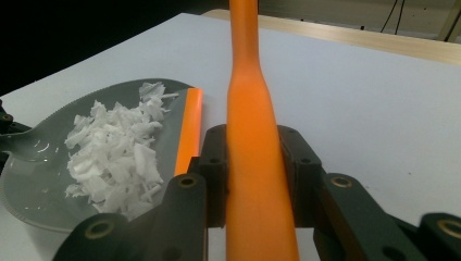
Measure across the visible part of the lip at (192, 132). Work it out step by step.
Real size ≈ 2.0 cm
Endpoints: (180, 131), (201, 134)
Size in pixels = √((201 − 180)² + (134 − 131)²) = 21 px
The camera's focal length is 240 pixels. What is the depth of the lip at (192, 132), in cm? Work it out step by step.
Distance from the camera = focal length × real size ÷ size in pixels = 240 × 2.0 ÷ 21 = 22.9 cm
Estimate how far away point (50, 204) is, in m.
0.178
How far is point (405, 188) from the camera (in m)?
0.174
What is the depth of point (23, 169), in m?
0.197
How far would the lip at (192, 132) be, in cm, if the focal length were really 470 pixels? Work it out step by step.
Distance from the camera = focal length × real size ÷ size in pixels = 470 × 2.0 ÷ 21 = 44.8 cm
